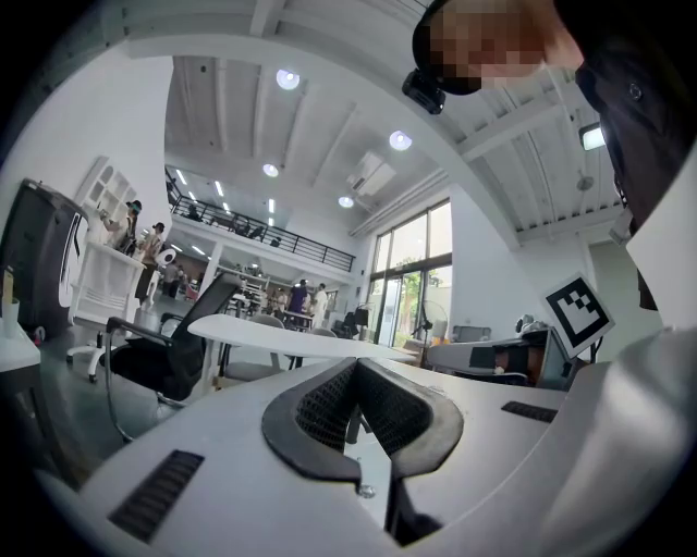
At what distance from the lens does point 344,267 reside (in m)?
6.530

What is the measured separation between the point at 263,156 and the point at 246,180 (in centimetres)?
107.6

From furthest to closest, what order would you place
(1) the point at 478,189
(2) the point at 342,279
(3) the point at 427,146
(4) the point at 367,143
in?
(2) the point at 342,279 → (4) the point at 367,143 → (1) the point at 478,189 → (3) the point at 427,146

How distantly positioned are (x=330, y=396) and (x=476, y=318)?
3.071 meters

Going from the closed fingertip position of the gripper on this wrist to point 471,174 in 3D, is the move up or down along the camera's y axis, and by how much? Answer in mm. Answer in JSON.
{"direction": "up", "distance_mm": 992}

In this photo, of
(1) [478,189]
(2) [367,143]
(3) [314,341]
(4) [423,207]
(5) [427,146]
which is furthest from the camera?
(4) [423,207]

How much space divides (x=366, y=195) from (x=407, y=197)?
1579 millimetres

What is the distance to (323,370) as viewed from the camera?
0.282 ft

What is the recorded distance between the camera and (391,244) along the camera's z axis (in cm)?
549.6

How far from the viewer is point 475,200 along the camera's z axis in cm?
143.3

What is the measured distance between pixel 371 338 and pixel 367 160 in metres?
5.147

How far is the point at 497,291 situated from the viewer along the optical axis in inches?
81.73

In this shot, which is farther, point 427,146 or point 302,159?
point 302,159

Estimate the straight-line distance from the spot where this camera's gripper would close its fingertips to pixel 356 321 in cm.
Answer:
505.2

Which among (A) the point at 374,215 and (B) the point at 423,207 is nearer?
(B) the point at 423,207

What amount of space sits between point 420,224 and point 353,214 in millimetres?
3105

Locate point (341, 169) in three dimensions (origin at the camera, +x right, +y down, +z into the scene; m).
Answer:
(-0.292, -3.522, 4.815)

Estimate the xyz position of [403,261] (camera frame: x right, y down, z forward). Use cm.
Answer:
(156.6, -43.9, 470.3)

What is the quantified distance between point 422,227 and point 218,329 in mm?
4957

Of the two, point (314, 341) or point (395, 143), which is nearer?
point (314, 341)

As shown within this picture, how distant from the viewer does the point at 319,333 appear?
56.80 inches

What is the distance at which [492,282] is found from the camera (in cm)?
217.9

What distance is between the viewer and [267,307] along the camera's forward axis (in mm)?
4824

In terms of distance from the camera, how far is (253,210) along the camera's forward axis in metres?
5.145

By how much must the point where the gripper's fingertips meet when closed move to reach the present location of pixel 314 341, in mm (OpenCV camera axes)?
(-224, 335, 824)

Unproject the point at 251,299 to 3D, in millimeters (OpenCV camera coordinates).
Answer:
(-3094, 728, 4645)

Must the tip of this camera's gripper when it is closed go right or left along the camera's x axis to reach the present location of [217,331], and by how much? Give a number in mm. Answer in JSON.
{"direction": "left", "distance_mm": 512}
